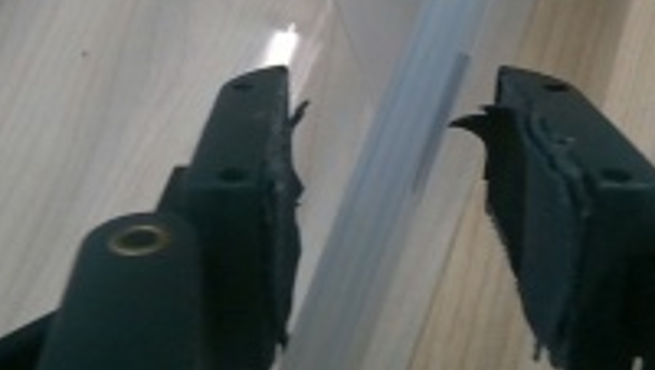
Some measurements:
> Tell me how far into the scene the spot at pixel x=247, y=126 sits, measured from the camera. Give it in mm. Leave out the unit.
93
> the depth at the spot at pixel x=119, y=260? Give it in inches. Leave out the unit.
2.9
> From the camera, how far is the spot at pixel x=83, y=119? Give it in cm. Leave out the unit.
19.8
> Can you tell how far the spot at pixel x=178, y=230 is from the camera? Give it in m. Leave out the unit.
0.078
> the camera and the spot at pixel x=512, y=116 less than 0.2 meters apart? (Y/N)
Y.
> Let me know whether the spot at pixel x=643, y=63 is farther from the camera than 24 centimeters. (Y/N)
N.
